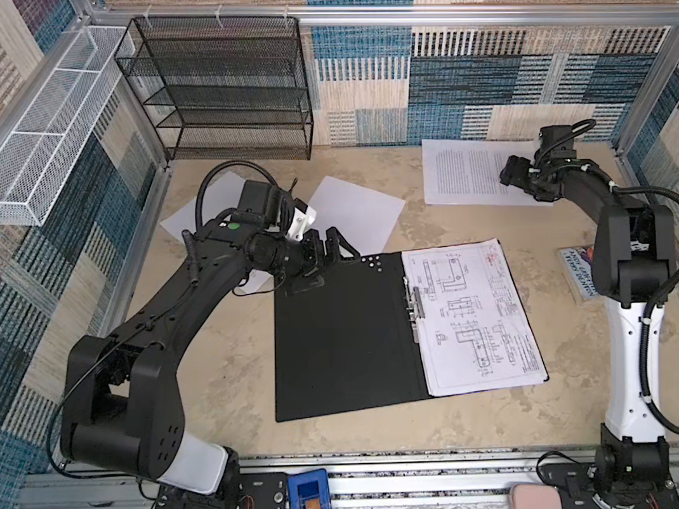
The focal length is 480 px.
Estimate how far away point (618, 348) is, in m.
0.668
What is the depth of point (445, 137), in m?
1.264
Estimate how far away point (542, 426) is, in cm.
81.6
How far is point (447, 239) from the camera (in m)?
1.062
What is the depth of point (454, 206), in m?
1.091
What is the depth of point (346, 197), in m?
1.139
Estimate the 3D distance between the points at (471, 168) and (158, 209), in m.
0.759
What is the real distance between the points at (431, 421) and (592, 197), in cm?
46.1
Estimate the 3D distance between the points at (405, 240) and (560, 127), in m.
0.393
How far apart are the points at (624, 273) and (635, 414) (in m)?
0.196
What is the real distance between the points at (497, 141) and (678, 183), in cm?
42.2
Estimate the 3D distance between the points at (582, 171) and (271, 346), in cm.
64.6
